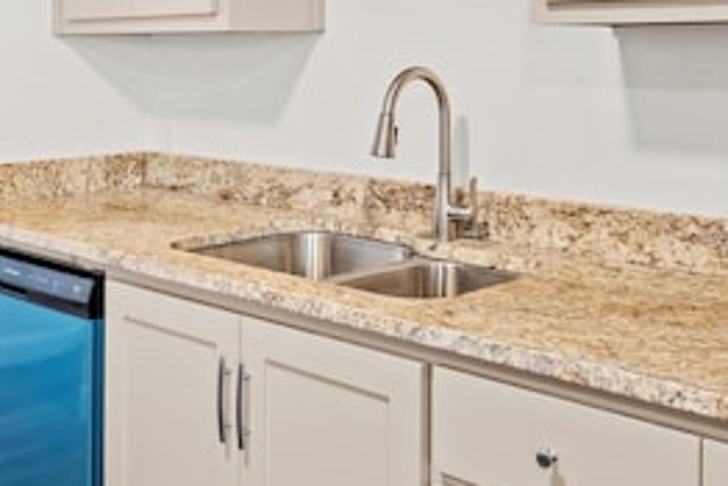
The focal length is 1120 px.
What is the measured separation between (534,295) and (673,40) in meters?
0.59

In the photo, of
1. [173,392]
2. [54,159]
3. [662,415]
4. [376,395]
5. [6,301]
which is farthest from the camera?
[54,159]

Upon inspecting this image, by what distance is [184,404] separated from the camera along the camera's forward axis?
215 cm

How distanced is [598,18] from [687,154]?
1.30 feet

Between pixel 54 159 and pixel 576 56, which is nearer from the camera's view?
pixel 576 56

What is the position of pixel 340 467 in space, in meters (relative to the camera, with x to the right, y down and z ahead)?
(-0.04, 0.36, 1.86)

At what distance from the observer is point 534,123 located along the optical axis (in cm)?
231

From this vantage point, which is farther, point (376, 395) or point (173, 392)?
point (173, 392)

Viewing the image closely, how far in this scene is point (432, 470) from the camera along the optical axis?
5.65 ft

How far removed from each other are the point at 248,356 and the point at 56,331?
624mm

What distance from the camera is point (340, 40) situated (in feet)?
8.84

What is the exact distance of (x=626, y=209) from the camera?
216cm

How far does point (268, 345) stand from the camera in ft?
6.41

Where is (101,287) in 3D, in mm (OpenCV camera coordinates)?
(-542, 89, 2326)

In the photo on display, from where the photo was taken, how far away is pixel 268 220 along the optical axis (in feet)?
8.81

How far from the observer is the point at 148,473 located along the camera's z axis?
226 cm

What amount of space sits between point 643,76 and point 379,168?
73cm

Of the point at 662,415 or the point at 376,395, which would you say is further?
the point at 376,395

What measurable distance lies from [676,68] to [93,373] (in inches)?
51.9

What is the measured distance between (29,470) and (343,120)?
108 cm

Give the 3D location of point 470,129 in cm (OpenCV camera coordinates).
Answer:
(23, -25, 242)

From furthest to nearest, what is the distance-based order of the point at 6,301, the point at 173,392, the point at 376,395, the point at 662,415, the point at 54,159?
the point at 54,159 > the point at 6,301 > the point at 173,392 > the point at 376,395 > the point at 662,415

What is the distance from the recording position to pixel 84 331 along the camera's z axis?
2344 millimetres
